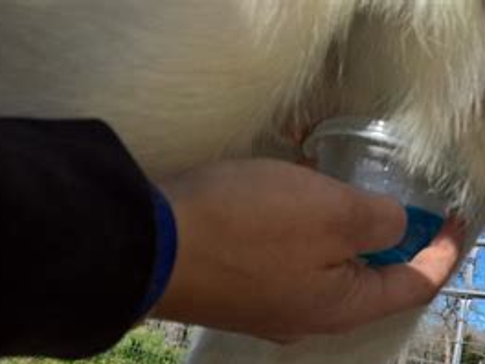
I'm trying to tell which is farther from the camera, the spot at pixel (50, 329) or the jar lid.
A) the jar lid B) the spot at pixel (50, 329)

A) the jar lid

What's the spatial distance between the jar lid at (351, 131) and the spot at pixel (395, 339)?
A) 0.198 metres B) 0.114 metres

A) 0.198 metres

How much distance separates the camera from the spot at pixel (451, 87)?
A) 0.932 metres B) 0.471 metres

A) 0.932 metres

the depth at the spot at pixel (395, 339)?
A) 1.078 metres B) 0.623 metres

A) 1.078 metres

